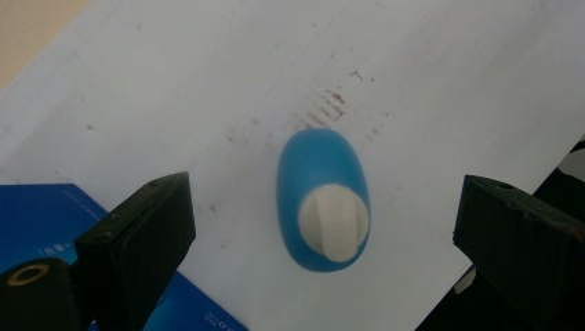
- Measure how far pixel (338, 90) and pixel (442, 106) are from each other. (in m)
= 0.119
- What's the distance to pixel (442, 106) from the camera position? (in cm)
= 33.5
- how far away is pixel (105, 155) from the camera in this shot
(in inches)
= 12.5
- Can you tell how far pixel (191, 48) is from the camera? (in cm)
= 32.1
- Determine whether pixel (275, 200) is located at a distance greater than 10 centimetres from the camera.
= Yes
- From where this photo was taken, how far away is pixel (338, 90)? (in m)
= 0.329
